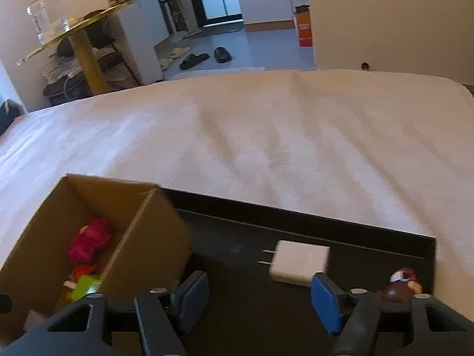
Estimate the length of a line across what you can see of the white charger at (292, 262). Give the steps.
True size ≈ 4.9 cm
Edges: (272, 259), (326, 268)
Size in pixels = √((326 − 272)² + (268 − 259)²) = 55 px
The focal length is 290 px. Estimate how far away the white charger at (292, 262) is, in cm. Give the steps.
Distance = focal length × true size ÷ size in pixels = 290 × 4.9 ÷ 55 = 25.8 cm
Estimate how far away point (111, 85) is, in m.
1.48
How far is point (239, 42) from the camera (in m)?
2.17
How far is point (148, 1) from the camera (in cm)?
211.8
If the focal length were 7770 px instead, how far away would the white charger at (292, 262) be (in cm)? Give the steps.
Distance = focal length × true size ÷ size in pixels = 7770 × 4.9 ÷ 55 = 692.2 cm
